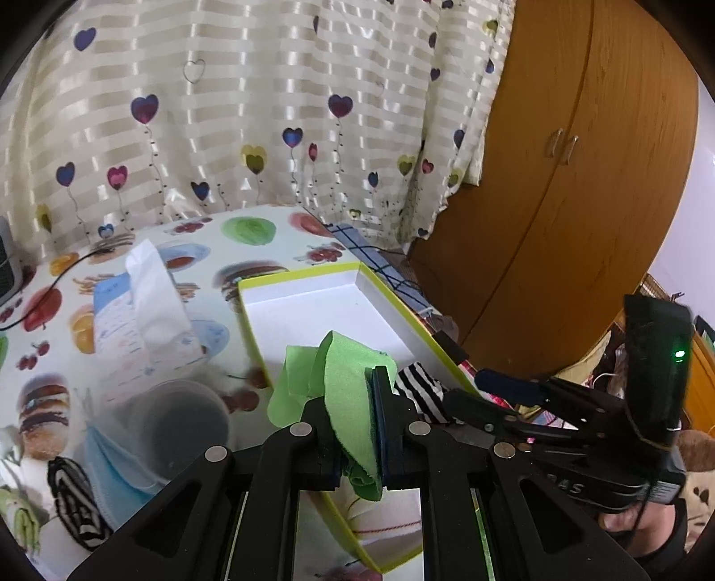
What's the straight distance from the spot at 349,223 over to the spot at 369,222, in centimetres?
7.3 centimeters.
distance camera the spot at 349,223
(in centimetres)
81.7 centimeters.
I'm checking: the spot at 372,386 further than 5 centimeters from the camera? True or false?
True.
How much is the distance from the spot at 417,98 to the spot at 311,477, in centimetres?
87.0 centimeters.
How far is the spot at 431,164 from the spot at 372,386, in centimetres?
84.8 centimeters.
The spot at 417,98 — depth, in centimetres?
62.3 centimeters.
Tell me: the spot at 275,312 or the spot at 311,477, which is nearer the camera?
The spot at 311,477.
